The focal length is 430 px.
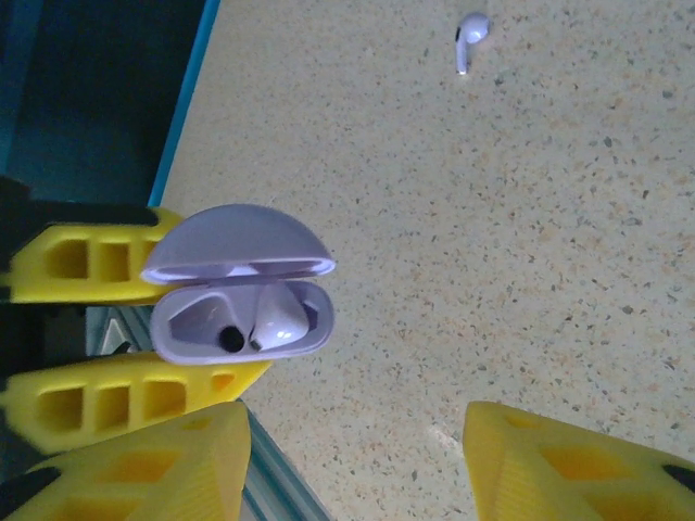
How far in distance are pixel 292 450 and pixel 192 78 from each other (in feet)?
1.78

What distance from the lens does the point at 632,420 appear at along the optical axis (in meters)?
0.17

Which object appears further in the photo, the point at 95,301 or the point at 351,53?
the point at 351,53

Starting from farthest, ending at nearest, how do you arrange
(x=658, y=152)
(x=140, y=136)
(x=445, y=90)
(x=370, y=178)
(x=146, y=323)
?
(x=140, y=136), (x=146, y=323), (x=370, y=178), (x=445, y=90), (x=658, y=152)

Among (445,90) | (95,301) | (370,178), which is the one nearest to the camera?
(95,301)

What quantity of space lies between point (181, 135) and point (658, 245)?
0.56 metres

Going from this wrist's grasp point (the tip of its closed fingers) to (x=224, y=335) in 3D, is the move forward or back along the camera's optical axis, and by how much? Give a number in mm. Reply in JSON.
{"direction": "forward", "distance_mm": 21}

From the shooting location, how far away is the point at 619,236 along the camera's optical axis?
0.18 meters

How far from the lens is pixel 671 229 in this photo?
0.17 m

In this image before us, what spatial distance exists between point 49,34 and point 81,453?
2.104ft

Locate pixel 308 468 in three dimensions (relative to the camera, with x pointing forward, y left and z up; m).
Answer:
(0.292, 0.028, -0.140)

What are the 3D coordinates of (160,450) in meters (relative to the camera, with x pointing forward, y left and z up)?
(0.070, 0.032, -0.031)

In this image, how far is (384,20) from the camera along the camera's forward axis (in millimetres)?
308

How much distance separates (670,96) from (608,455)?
0.17m

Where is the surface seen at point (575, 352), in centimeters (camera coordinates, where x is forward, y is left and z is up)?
(18.4, -9.8, -3.8)

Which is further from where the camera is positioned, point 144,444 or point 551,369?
point 551,369

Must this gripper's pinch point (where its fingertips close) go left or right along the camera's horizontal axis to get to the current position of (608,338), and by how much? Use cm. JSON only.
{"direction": "right", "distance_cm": 10.7}

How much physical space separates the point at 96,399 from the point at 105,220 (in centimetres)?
4.6

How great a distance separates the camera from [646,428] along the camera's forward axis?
162 mm

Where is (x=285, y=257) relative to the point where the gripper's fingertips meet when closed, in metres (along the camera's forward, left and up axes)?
(0.009, 0.017, 0.036)

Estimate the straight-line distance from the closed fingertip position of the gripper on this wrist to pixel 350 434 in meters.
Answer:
0.19

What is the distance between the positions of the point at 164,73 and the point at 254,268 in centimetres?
62.4

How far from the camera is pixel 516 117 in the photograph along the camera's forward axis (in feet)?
0.73

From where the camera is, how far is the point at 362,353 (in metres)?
0.27

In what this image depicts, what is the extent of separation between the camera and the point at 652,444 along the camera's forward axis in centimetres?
16.0

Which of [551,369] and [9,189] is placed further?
[551,369]

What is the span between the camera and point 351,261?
11.57 inches
